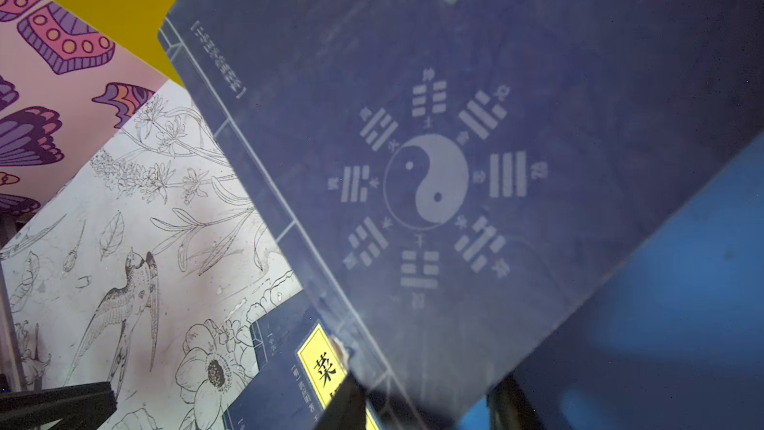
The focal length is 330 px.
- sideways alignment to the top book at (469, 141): Right 1.2 centimetres.
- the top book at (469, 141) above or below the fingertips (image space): Above.
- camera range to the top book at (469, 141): 7.8 centimetres.
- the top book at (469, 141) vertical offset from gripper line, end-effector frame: Up 6.4 centimetres.
